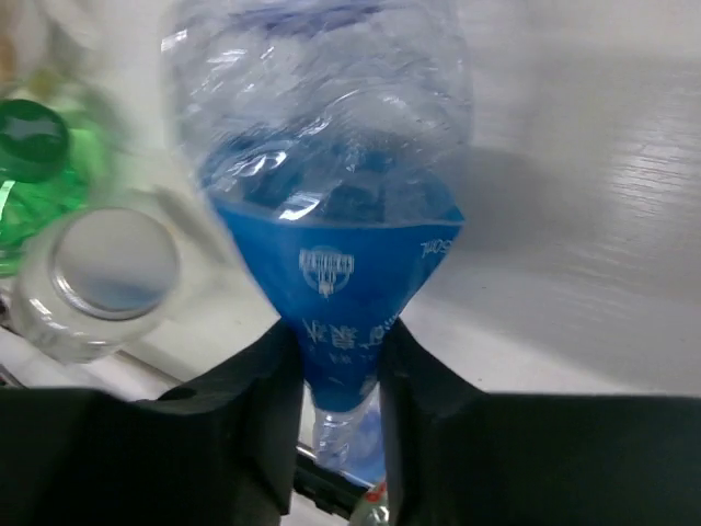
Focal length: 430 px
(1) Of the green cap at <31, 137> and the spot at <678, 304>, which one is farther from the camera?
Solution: green cap at <31, 137>
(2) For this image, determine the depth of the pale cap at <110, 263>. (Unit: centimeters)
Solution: 19.5
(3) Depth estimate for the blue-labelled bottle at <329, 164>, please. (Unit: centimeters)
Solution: 10.3
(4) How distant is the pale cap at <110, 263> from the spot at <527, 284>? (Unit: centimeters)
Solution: 17.8
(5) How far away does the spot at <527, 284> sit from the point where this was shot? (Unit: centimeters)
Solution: 14.3
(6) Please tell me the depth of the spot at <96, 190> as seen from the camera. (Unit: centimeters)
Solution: 24.2
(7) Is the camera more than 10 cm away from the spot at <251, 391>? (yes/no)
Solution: No.
